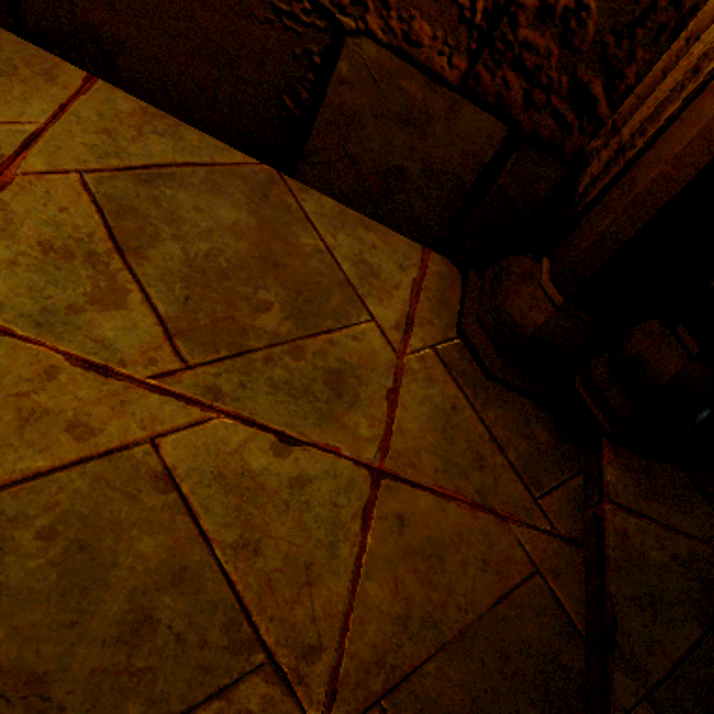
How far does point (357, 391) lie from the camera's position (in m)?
1.74

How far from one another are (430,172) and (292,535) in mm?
1213

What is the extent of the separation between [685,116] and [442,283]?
907mm

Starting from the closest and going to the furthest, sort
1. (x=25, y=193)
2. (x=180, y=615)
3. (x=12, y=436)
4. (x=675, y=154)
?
(x=180, y=615) → (x=12, y=436) → (x=675, y=154) → (x=25, y=193)

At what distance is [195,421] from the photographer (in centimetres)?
152

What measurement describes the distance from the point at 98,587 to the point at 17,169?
1.11 metres

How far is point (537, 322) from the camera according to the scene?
73.4 inches

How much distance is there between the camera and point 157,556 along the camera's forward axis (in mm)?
1316

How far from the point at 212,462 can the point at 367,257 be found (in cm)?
91

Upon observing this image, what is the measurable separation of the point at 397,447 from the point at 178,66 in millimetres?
1285

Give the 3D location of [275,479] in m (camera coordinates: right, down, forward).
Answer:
(-0.19, 0.31, 1.50)

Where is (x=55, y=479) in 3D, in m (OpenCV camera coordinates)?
(-0.62, 0.27, 1.34)

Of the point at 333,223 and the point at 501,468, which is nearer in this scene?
the point at 501,468

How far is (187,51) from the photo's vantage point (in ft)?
6.18

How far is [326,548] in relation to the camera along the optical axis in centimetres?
145

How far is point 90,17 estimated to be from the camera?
1887mm

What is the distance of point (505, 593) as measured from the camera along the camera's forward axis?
1.55m

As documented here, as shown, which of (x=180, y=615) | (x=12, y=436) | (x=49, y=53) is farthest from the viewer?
(x=49, y=53)

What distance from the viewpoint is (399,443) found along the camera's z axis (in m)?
1.69

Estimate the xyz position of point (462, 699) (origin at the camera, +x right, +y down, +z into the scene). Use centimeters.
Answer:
(26, 83, 135)

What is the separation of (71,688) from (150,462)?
470 millimetres

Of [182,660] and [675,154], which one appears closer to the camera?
[182,660]

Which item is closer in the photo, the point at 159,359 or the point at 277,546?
the point at 277,546
